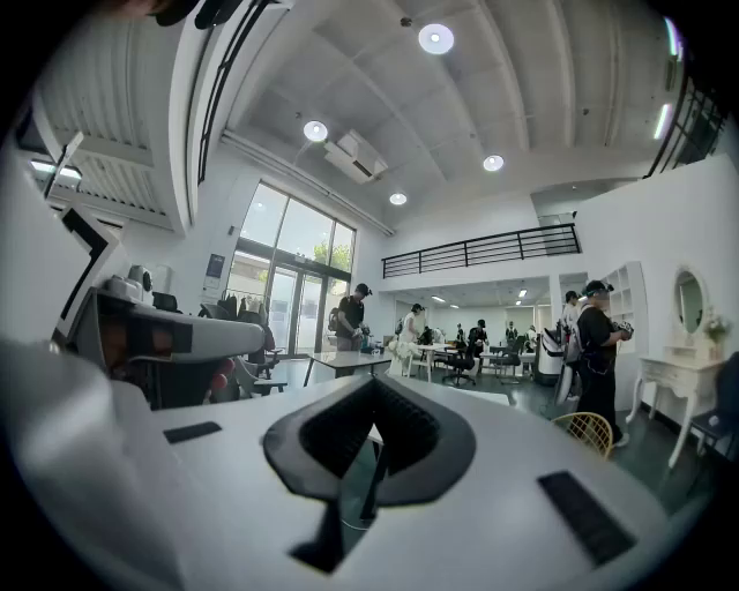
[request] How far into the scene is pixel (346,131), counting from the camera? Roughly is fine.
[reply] It's roughly 320 cm from the lens.
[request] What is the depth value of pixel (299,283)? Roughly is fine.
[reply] Approximately 440 cm.
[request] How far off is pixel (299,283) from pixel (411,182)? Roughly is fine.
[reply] Somewhere around 483 cm.
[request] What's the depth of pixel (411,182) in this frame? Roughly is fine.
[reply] I'd estimate 527 cm.
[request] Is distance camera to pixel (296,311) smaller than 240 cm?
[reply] no
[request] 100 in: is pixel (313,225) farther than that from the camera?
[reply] yes
